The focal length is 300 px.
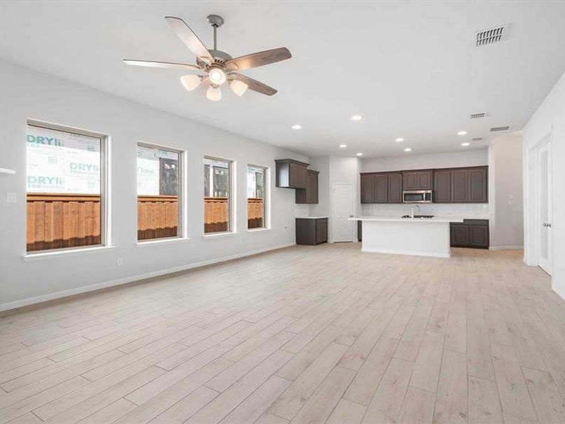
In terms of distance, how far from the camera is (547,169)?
4.65 meters

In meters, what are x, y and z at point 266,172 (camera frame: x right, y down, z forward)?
(-0.41, -1.08, 8.04)

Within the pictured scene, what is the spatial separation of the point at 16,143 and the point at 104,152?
1042 mm

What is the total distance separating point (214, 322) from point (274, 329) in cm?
65

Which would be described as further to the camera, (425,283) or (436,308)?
(425,283)

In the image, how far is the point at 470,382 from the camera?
1.93 m

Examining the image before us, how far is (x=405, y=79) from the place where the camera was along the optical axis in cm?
385

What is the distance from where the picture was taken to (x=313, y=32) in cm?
284

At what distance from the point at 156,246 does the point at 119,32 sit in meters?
3.28

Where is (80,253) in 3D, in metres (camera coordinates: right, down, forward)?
(-2.76, 0.57, 4.20)

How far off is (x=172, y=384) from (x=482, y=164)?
9.69 metres

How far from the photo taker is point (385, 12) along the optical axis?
99.7 inches

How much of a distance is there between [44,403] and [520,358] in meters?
3.31

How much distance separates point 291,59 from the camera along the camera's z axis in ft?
11.1

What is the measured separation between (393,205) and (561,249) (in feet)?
20.9

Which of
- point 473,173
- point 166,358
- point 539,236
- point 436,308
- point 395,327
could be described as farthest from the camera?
point 473,173

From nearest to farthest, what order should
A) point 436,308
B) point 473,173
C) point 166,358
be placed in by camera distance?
point 166,358, point 436,308, point 473,173

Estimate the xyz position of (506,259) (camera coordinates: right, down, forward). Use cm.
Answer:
(491, 104, 628)

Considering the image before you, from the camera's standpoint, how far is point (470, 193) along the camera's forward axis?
8.56 meters

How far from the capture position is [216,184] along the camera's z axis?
6685 mm

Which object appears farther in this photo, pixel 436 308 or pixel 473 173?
pixel 473 173

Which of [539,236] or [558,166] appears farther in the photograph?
[539,236]

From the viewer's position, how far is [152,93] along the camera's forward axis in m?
4.48
